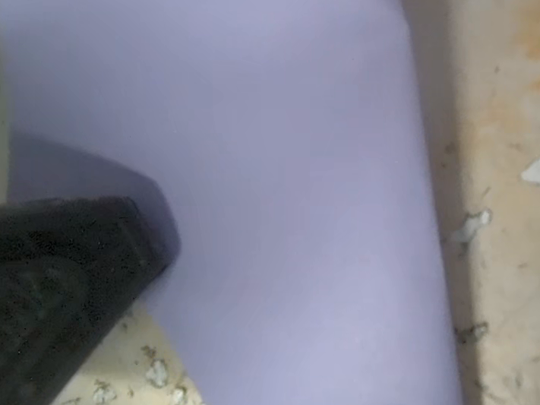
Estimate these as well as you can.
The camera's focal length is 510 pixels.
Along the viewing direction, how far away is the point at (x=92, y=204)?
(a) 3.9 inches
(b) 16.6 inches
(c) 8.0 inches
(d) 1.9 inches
a
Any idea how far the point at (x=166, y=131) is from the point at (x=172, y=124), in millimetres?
2 millimetres
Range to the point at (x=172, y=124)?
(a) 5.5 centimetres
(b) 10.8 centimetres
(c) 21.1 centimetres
b
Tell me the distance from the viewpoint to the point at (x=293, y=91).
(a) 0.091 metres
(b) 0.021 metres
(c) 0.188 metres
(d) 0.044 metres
a
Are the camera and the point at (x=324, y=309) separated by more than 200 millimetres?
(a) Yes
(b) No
b
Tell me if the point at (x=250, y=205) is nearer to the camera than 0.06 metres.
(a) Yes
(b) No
b
